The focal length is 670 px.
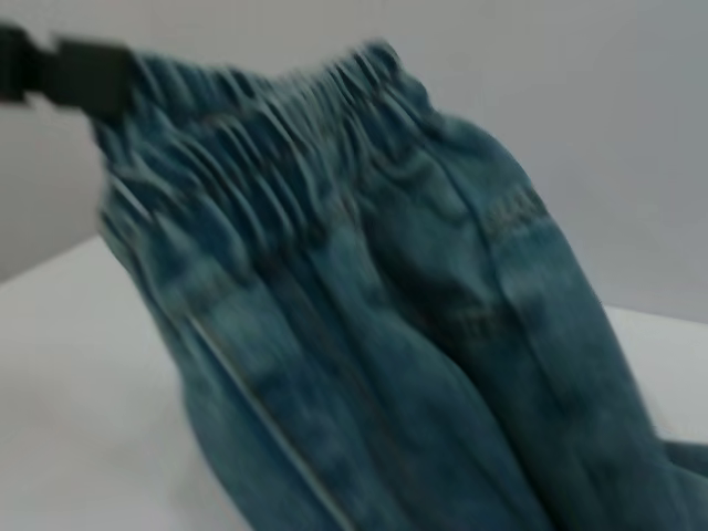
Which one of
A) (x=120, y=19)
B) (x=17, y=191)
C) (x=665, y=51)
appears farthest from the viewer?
(x=17, y=191)

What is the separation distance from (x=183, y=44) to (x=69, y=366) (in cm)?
24.3

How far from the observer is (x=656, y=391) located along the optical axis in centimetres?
32.6

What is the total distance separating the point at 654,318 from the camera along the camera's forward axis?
1.233 ft

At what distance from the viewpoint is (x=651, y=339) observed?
0.36 meters

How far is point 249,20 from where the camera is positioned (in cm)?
44.1

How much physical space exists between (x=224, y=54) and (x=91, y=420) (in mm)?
259

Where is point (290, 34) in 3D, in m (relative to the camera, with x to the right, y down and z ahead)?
(-0.045, -0.146, 0.425)

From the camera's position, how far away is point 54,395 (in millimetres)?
431

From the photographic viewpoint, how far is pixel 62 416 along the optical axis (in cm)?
40.8

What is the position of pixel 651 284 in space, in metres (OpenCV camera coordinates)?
(0.157, 0.010, 0.367)

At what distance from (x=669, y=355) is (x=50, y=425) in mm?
351

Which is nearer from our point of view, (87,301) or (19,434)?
(19,434)

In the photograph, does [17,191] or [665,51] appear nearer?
[665,51]

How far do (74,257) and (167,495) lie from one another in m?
0.36

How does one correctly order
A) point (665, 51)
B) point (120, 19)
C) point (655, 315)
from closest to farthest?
point (665, 51), point (655, 315), point (120, 19)

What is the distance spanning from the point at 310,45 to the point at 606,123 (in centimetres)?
18.8

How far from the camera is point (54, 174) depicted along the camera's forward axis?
26.50 inches

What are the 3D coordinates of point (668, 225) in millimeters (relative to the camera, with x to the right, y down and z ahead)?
(155, -21, 341)

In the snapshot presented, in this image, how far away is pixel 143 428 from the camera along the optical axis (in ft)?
1.27

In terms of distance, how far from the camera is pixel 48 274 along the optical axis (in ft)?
1.98

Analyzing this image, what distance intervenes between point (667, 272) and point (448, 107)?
149 mm
